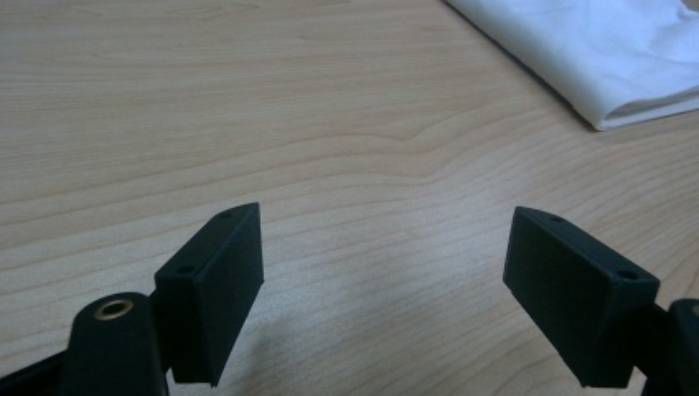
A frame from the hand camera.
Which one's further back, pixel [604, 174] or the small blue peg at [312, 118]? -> Small blue peg not found.
Where in the image do you see any cloth, and how far from the camera (in centimeters)? -> [600, 50], 21.5 cm
